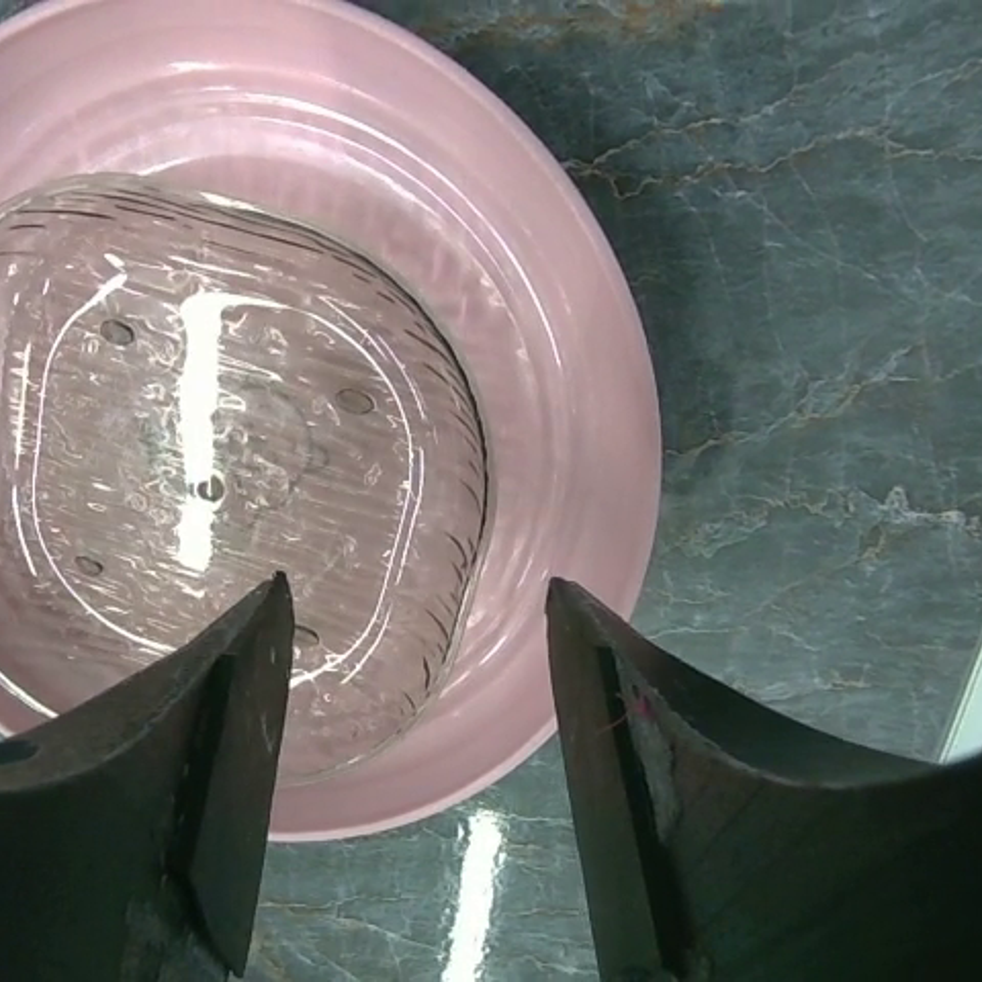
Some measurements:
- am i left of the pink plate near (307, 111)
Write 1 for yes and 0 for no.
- 0
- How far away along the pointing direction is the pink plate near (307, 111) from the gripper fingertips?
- 9.4 centimeters along the approach axis.
